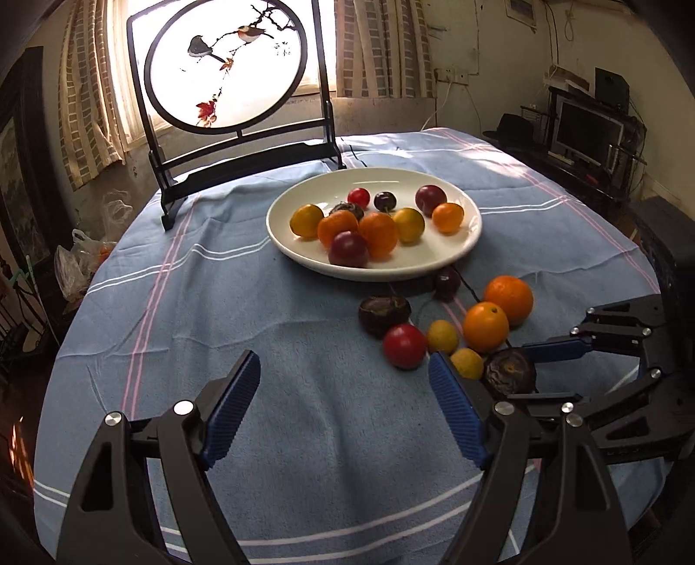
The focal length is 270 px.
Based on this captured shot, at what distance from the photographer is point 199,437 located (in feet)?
0.202

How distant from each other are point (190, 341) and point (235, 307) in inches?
2.24

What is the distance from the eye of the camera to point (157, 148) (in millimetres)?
363

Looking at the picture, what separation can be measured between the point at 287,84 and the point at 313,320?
0.432m

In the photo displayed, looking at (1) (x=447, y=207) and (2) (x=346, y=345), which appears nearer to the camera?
(2) (x=346, y=345)

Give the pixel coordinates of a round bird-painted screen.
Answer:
[226, 65]

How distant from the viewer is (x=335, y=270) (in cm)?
21.9

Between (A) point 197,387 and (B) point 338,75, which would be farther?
(B) point 338,75

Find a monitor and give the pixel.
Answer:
[586, 130]

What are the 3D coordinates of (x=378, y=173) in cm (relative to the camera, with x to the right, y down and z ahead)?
(5.5, -17.5, 39.0)

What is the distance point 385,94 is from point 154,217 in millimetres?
896

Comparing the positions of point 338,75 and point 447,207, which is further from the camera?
point 338,75

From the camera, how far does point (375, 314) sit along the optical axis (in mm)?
196

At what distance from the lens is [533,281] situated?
228mm

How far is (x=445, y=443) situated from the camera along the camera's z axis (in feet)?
0.452

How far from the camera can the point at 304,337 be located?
20.7 centimetres

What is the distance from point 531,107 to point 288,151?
1.469m

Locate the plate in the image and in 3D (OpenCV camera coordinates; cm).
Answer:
(471,237), at (13.0, -4.9, 24.8)

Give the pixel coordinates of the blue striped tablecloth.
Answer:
(173, 304)

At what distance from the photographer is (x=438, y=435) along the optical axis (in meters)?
0.143

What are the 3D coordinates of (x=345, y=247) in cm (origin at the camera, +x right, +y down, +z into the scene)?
(0.1, -3.4, 23.2)
